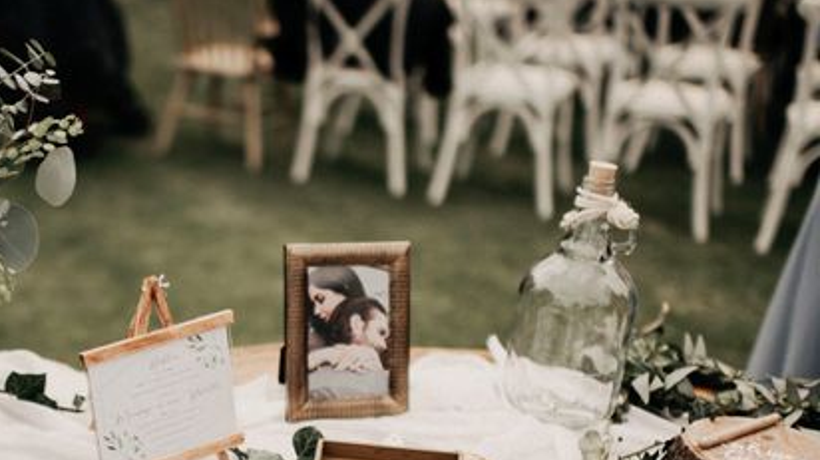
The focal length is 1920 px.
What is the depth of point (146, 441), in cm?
170.2
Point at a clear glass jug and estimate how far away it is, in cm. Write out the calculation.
Position in the image: (576, 313)
Edge pixels: (550, 421), (612, 164)
Size in pixels = sqrt((612 - 550)^2 + (421 - 164)^2) = 264 px
Actual size ≈ 25.9 cm
Depth = focal length * actual size / size in pixels = 1920 * 25.9 / 264 = 188.4 cm
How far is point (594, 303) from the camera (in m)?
1.856
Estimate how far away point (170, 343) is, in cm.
169.7
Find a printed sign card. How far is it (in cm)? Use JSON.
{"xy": [162, 401], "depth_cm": 170.6}
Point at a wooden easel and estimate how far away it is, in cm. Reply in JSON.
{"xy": [142, 329], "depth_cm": 171.1}
